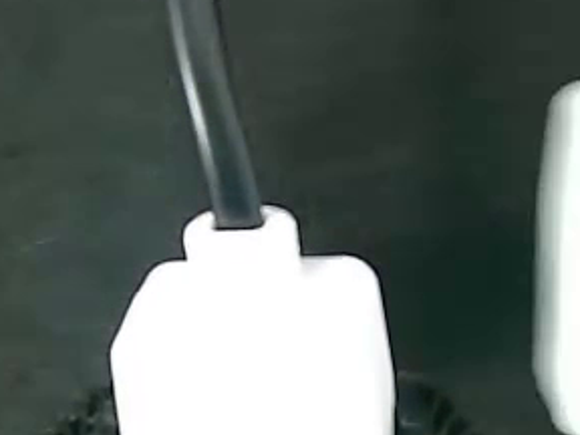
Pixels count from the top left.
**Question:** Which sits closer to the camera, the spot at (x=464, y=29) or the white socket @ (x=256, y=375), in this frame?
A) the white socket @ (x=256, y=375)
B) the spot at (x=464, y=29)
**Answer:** A) the white socket @ (x=256, y=375)

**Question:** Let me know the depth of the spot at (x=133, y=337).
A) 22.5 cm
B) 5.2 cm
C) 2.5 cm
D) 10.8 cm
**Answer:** D) 10.8 cm

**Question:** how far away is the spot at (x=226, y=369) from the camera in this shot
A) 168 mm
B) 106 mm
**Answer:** B) 106 mm

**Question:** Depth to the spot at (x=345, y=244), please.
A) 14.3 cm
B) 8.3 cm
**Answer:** A) 14.3 cm

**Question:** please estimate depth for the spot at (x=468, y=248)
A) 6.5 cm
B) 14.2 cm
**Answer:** B) 14.2 cm

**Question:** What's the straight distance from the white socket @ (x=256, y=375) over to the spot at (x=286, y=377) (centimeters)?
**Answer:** 0.4 cm

